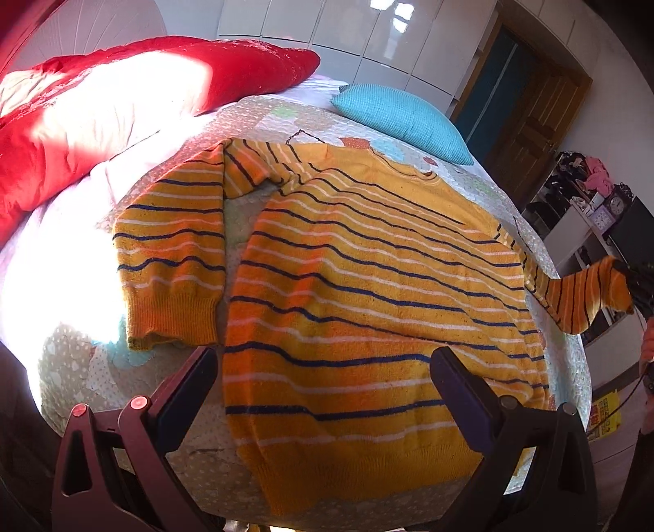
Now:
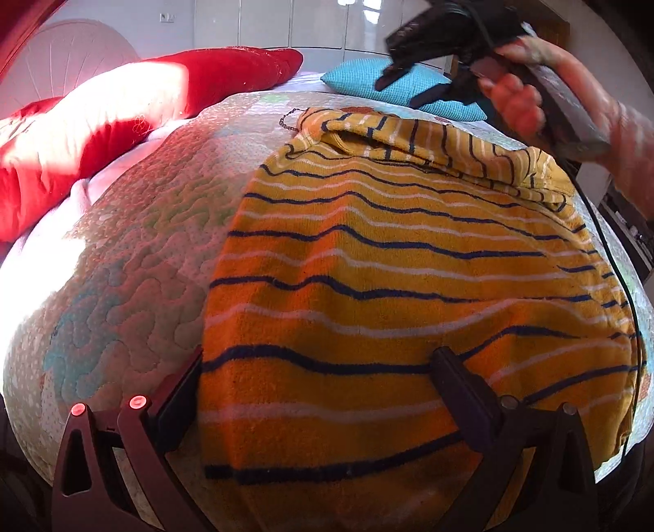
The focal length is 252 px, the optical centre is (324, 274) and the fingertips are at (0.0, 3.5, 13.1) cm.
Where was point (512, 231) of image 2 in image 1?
[445, 287]
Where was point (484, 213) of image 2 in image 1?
[426, 269]
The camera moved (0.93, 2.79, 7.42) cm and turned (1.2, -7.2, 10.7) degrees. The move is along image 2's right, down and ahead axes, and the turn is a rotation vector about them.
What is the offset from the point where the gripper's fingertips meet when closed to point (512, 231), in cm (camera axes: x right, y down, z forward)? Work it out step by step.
In image 1: (445, 287)
Lens distortion: too large to triangulate
Depth ≈ 16.9 cm
Right of the camera ≈ 16.2 cm
Down from the camera ≈ -3.7 cm
From the fingertips = (right, down, depth) - fingertips = (16.2, -3.7, 16.9) - (0.0, 3.5, 13.1) = (16.2, -7.2, 3.8) cm
Between the fingers? no
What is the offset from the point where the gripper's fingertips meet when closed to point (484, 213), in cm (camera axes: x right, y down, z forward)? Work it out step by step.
In image 1: (426, 269)
Lens distortion: too large to triangulate
Depth ≈ 18.2 cm
Right of the camera ≈ 14.0 cm
Down from the camera ≈ -5.4 cm
From the fingertips = (right, down, depth) - fingertips = (14.0, -5.4, 18.2) - (0.0, 3.5, 13.1) = (14.0, -8.9, 5.1) cm
Between the fingers? no
